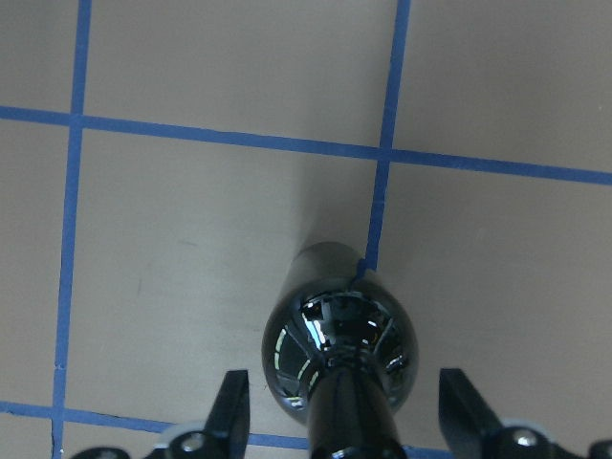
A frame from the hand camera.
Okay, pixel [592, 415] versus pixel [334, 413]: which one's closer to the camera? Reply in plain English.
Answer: pixel [334, 413]
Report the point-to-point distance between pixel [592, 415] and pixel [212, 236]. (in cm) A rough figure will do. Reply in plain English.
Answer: Looks like 34 cm.
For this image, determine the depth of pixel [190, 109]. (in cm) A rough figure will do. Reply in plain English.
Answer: Estimated at 34 cm.
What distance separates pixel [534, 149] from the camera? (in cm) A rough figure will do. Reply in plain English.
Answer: I'd estimate 34 cm.
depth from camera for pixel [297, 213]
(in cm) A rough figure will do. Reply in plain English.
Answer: 35 cm or so.
